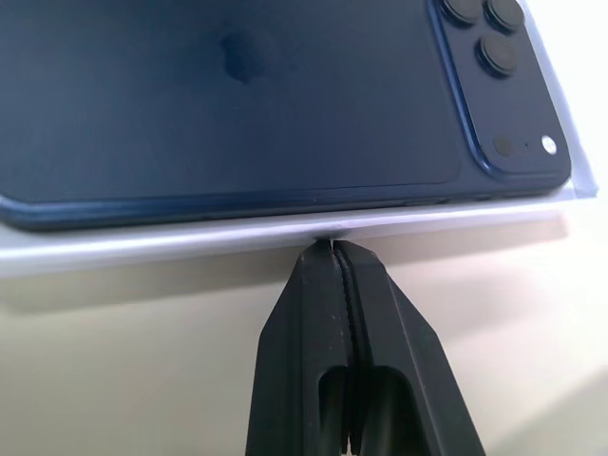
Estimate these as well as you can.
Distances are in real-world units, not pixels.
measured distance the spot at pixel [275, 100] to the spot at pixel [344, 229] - 3.6cm
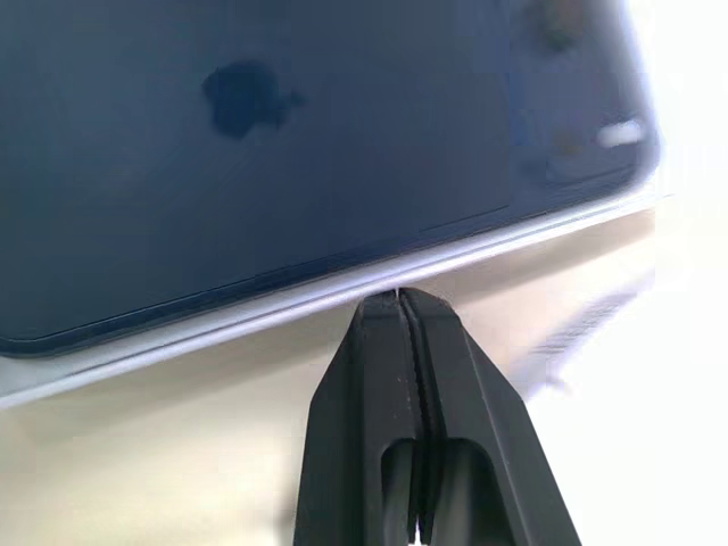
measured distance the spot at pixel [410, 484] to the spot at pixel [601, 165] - 11.6cm
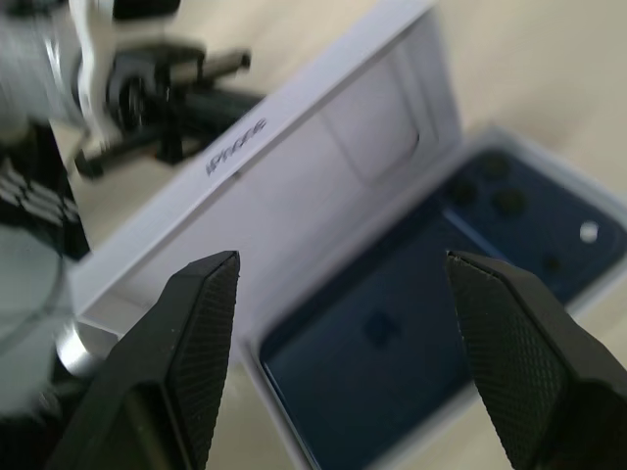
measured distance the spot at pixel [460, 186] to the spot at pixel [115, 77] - 18.1cm
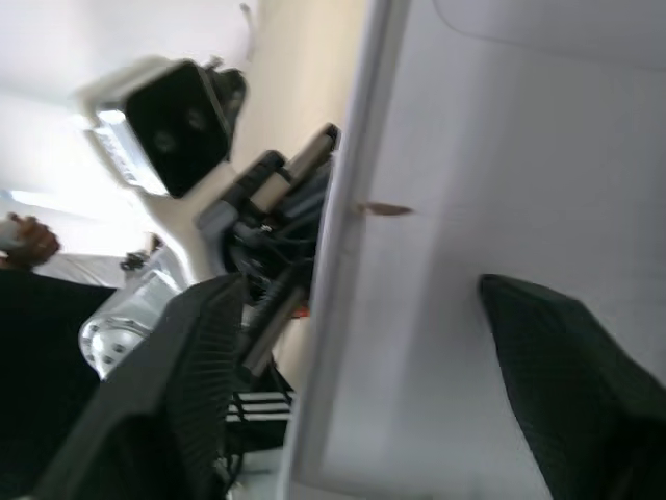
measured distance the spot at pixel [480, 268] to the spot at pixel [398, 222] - 2.3cm
